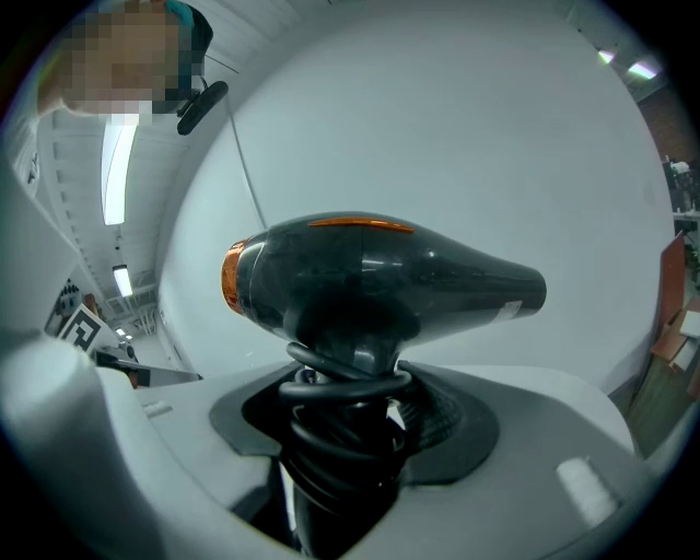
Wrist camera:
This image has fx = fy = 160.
Query: At which pixel can you see the hair dryer, and how far away, in m?
Result: x=383, y=275, 0.072 metres
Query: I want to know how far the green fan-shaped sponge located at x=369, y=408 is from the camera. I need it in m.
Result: No green fan-shaped sponge in view, so I can't say.
Query: Hey, which is nearer the camera, the spot at pixel x=369, y=260 or the spot at pixel x=283, y=141?
Result: The spot at pixel x=369, y=260 is closest.
